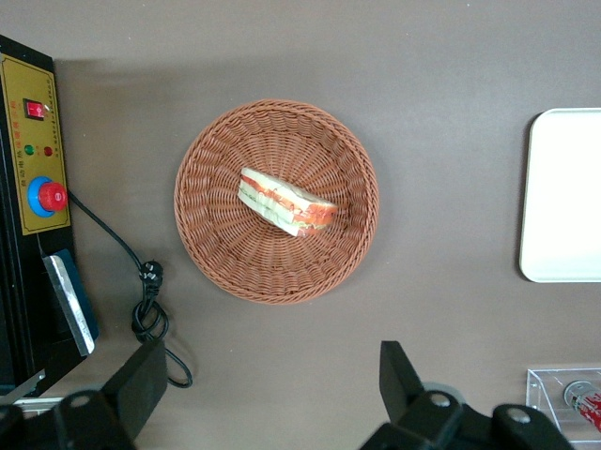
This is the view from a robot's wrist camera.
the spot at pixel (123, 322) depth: 24.1in
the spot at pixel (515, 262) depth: 22.7in
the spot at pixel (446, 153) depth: 21.8in
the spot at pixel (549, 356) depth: 23.5in
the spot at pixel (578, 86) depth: 20.9in
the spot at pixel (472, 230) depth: 22.4in
